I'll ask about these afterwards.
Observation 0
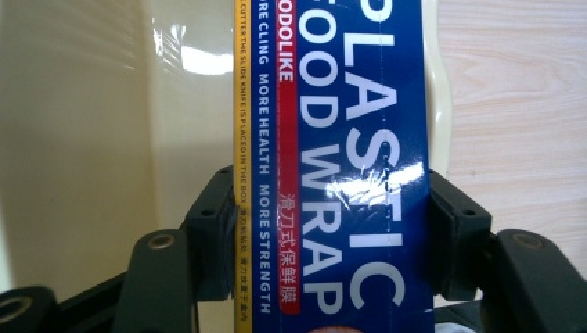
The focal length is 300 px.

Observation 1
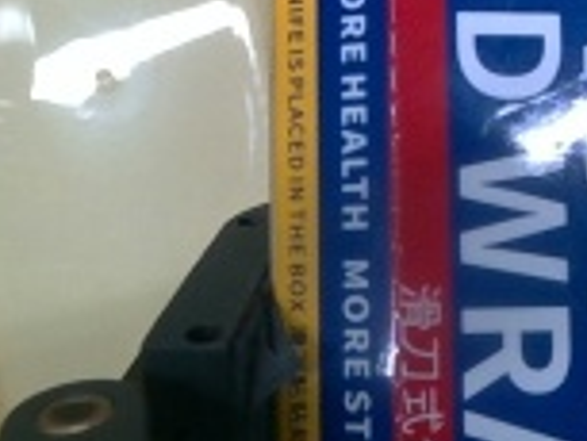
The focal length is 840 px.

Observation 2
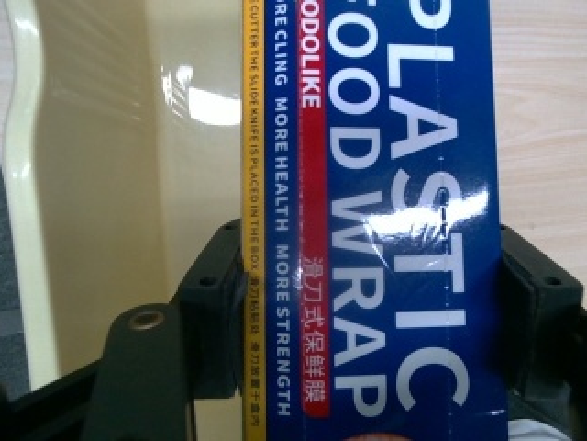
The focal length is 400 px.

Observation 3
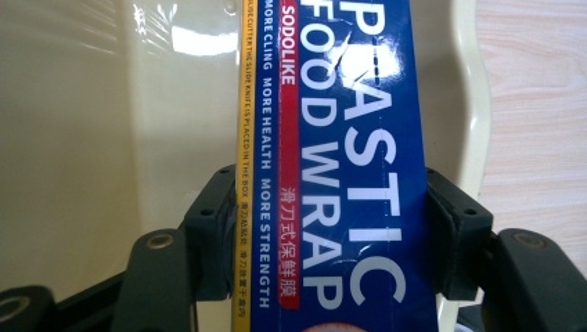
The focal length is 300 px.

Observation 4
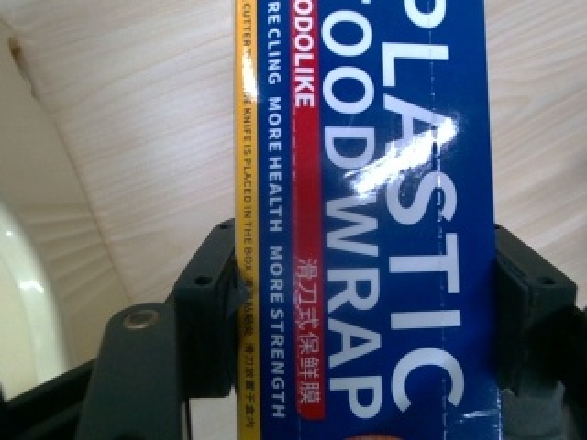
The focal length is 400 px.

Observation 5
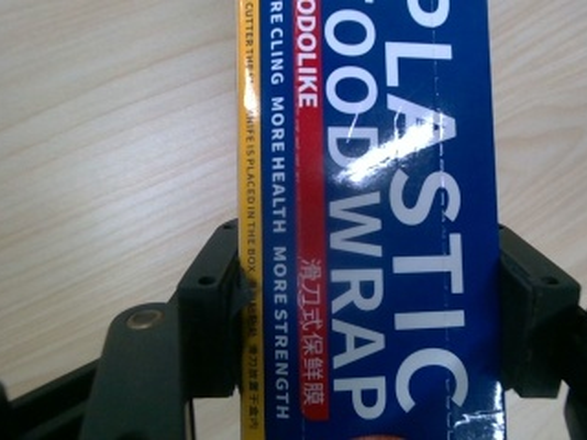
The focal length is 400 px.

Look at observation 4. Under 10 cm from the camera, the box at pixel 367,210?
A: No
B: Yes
B
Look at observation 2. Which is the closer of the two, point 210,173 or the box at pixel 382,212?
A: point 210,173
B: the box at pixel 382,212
B
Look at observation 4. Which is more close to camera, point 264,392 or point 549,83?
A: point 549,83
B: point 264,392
B
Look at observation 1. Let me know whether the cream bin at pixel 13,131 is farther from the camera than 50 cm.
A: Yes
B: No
B
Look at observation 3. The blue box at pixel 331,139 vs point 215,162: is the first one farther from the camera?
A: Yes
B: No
B
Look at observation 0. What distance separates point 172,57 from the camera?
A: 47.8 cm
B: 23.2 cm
B
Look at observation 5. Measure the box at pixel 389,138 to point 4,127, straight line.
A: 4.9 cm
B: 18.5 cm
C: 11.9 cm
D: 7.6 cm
B
